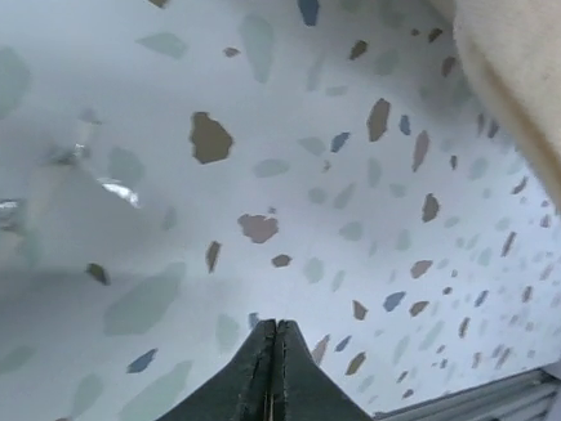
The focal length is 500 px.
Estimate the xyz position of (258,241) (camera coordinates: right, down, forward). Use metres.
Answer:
(-0.008, 0.012, 0.199)

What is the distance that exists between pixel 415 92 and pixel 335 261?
0.284ft

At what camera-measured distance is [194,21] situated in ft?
0.500

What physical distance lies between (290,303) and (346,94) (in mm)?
93

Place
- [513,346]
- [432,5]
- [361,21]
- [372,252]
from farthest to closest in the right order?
[513,346]
[372,252]
[432,5]
[361,21]

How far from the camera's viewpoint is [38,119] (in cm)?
13.4

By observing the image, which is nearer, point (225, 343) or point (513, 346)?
point (225, 343)

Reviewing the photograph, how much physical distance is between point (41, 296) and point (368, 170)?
142 millimetres

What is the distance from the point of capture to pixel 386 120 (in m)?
0.224

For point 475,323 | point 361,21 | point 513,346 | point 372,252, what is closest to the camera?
point 361,21

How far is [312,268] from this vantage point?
227mm

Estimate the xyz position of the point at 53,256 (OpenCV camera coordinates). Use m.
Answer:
(-0.066, 0.014, 0.149)

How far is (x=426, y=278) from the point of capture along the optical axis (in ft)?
0.980

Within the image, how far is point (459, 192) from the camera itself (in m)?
0.290

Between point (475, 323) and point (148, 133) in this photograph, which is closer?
point (148, 133)

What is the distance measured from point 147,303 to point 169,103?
0.068 meters

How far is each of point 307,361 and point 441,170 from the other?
0.189 metres

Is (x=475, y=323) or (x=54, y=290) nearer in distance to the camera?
(x=54, y=290)

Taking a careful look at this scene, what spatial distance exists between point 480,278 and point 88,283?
0.924ft

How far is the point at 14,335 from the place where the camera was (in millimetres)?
149

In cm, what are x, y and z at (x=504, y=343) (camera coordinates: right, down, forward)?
(20.4, 12.1, 43.8)

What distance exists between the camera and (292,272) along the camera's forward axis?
0.715 feet

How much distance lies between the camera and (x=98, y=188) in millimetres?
151
